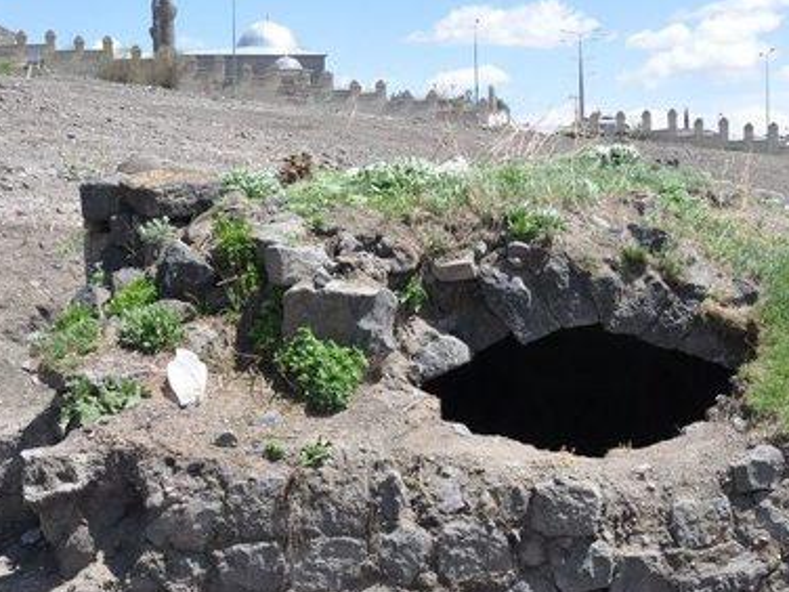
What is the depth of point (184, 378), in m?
7.398
